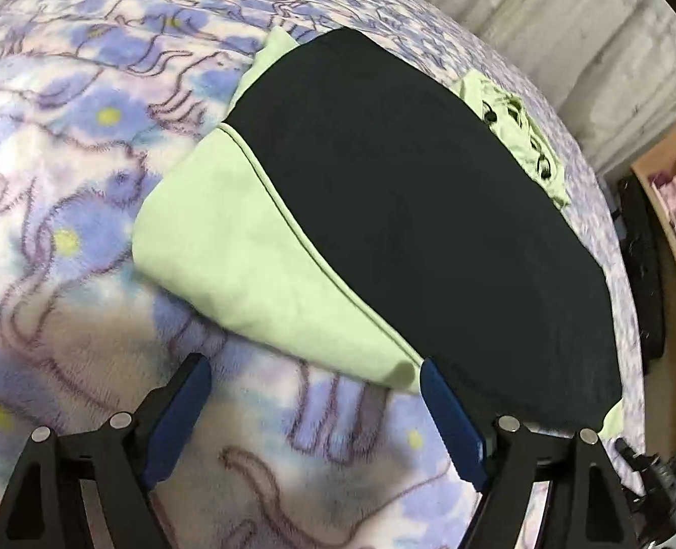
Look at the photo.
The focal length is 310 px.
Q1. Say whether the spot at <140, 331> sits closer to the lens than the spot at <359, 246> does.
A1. yes

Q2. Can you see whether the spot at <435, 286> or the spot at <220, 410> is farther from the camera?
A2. the spot at <435, 286>

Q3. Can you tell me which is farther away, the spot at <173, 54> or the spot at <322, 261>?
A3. the spot at <173, 54>

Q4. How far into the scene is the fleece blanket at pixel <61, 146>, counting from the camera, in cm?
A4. 9.3 cm

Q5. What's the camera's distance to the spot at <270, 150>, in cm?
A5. 12.9 cm

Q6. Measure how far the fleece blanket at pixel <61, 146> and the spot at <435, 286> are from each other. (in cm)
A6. 19.5 cm

